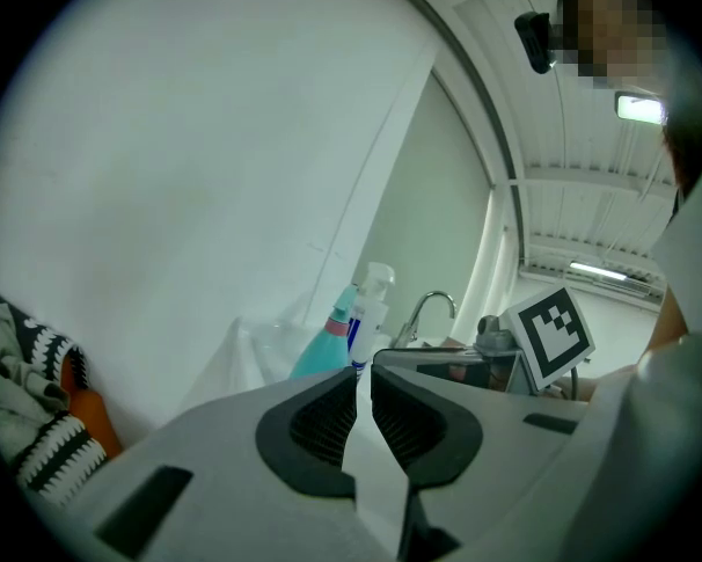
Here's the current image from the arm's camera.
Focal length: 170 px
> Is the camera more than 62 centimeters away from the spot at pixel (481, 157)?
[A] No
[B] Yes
[B]
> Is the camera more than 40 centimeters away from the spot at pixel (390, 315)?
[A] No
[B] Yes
[B]
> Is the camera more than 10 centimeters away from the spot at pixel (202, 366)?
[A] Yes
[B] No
[A]
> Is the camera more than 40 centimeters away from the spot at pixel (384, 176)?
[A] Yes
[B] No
[A]
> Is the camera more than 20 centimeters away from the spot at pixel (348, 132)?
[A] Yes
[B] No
[A]
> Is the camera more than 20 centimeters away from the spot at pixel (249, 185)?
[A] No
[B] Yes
[B]
